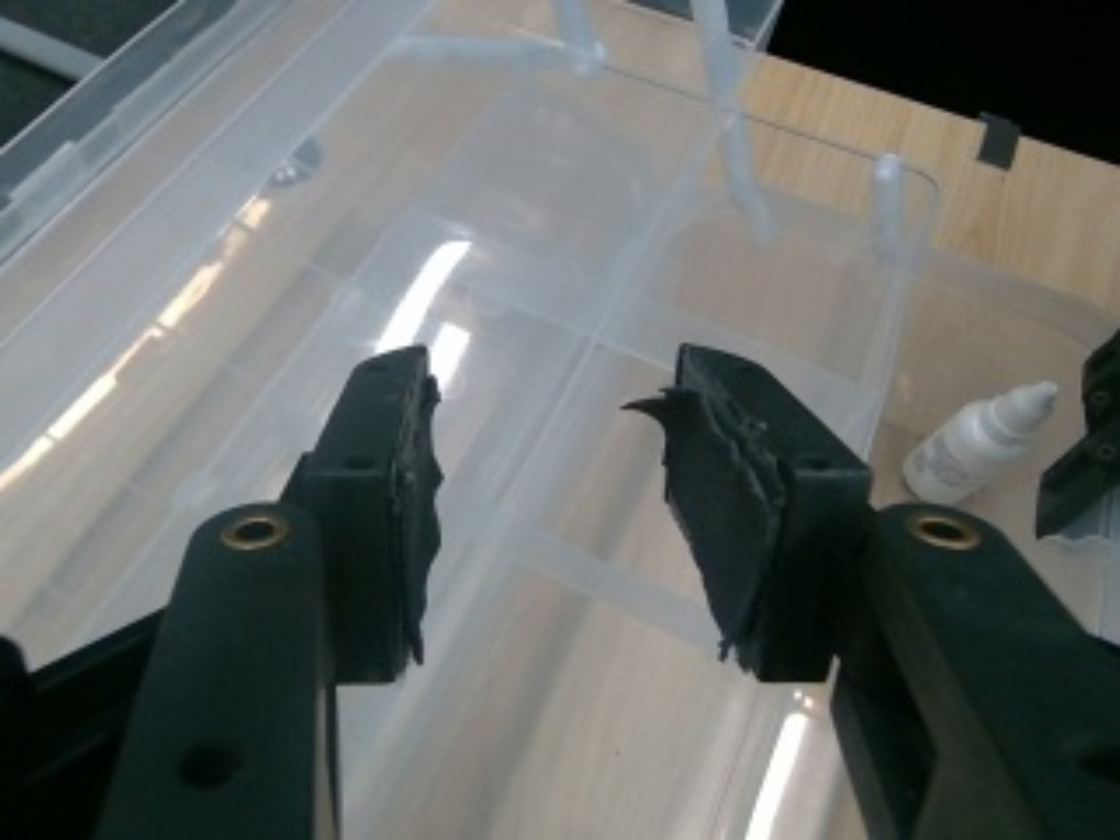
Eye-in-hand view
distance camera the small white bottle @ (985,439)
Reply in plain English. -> It's about 12.4 inches away.
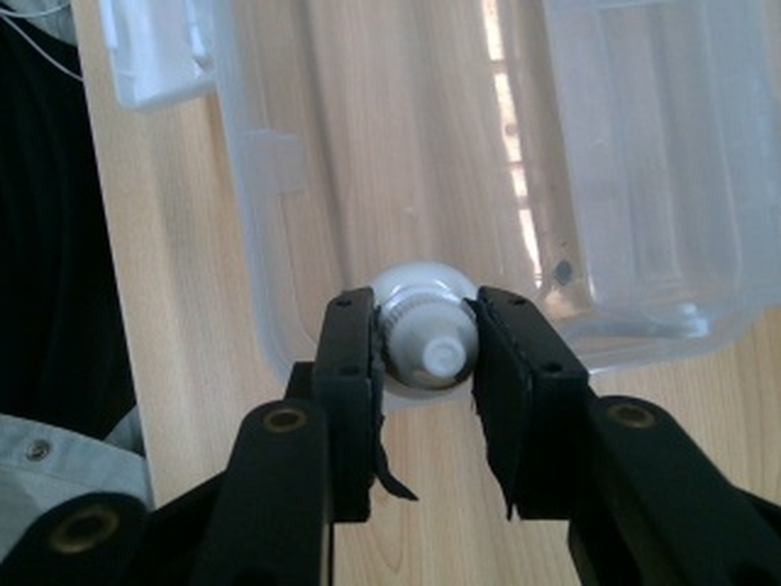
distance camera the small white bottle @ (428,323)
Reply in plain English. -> It's about 3.8 inches away.
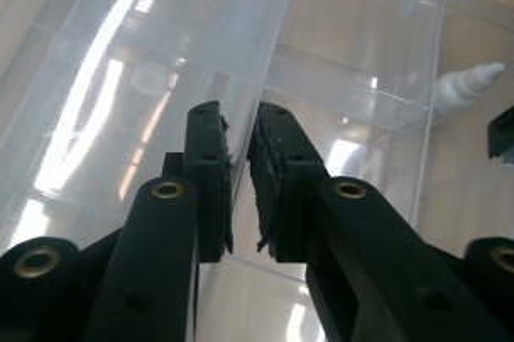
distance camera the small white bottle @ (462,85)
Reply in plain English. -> It's about 9.9 inches away.
